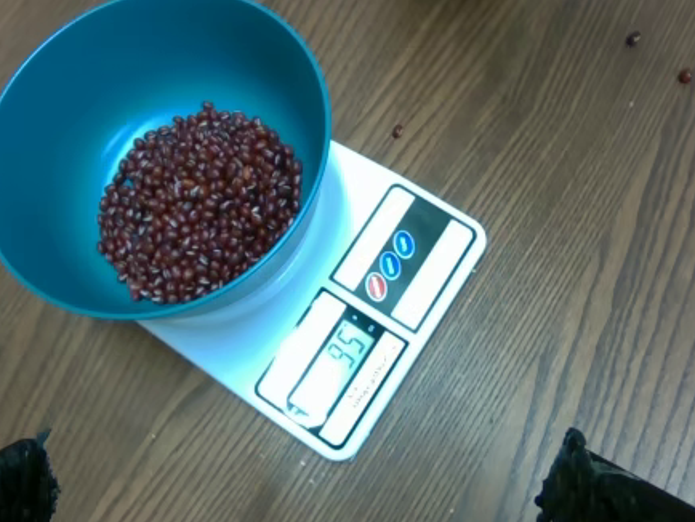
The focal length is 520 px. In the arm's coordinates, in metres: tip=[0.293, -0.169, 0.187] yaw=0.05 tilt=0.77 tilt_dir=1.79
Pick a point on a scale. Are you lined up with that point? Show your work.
Scale: at (436, 301)
Spot straight below the gripper: (364, 457)
Offset right in the image ≈ 0.041 m
Offset up in the image ≈ 0.080 m
Image right, in the arm's axes = (cos(yaw), sin(yaw)) = (cos(0.05), sin(0.05)) = (0.999, 0.050)
Image up, in the arm's axes = (-sin(yaw), cos(yaw)) = (-0.050, 0.999)
Move = offset right × image right + offset up × image up = 0.041 × (0.999, 0.050) + 0.080 × (-0.050, 0.999) = (0.037, 0.082) m
Target = tip + move = (0.293, -0.169) + (0.037, 0.082) = (0.330, -0.087) m
Length of the move = √(0.037² + 0.082²) = 0.090 m
Lined up (within 0.02 m)? 0.090 ≥ 0.02, so no
